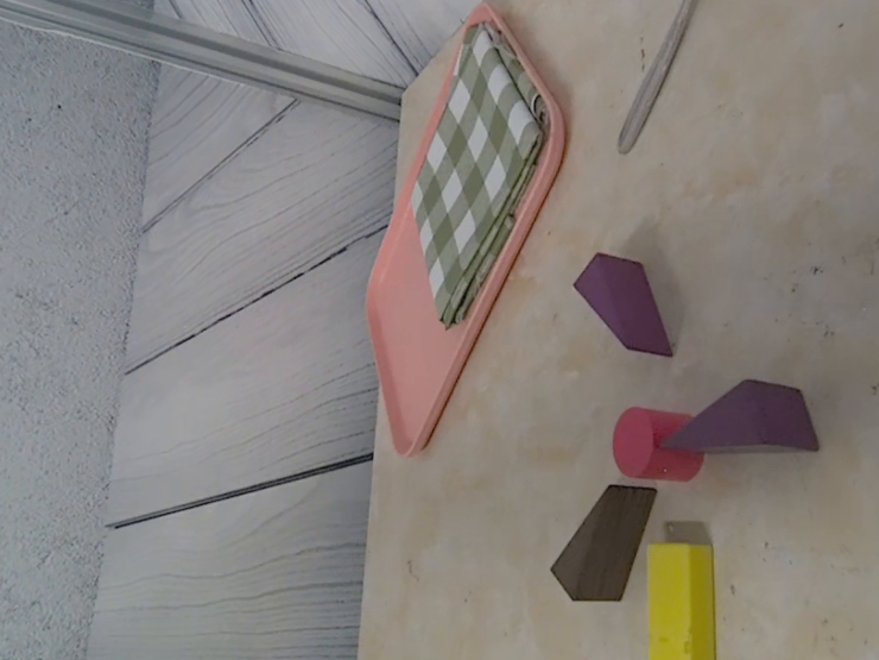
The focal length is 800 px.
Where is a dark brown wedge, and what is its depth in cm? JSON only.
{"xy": [600, 560], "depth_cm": 39.0}
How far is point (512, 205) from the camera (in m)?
0.56
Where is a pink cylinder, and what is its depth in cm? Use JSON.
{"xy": [651, 439], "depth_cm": 35.3}
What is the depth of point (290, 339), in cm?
77.8
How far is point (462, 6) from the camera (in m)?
0.71
